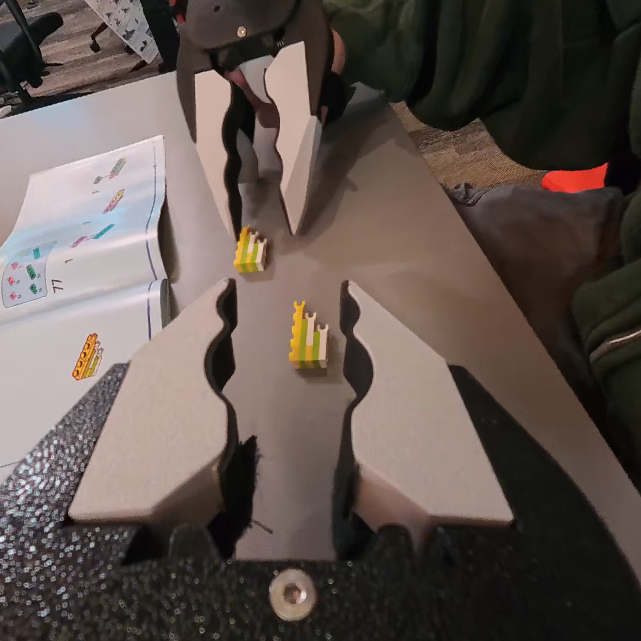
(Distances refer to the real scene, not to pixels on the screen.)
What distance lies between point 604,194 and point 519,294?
0.117m

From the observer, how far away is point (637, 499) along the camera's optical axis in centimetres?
14.3

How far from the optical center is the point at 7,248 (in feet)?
0.878

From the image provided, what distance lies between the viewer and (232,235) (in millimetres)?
240

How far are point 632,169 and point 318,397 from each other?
333 millimetres

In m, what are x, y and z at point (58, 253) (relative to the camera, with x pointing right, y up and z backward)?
(-0.172, 0.043, -0.241)

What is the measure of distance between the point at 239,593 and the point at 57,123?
510 mm

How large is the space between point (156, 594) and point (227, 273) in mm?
200

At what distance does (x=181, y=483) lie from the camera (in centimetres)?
6.5

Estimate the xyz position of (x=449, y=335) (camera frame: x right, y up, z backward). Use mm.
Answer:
(59, -7, -190)

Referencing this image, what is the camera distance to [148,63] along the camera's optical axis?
2.241 meters

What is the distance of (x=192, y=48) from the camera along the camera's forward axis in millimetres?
233

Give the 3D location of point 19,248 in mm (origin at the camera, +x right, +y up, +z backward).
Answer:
(-219, 52, -264)

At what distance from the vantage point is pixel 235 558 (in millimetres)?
144

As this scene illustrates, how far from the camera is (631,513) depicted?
14.1cm

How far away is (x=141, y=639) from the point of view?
0.143 ft

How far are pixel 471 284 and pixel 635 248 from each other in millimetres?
103
